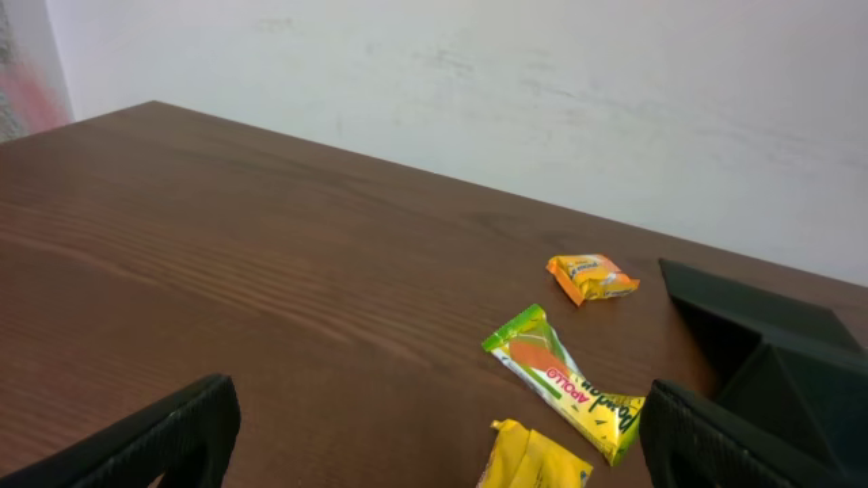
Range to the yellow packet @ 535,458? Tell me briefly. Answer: Estimated at 24.5 cm.
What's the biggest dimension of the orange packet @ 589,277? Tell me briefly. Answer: Maybe 8.0 cm.
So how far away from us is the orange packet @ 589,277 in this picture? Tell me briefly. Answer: The camera is 42.4 cm from the orange packet @ 589,277.
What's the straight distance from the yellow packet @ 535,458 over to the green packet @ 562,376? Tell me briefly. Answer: My estimate is 7.3 cm.
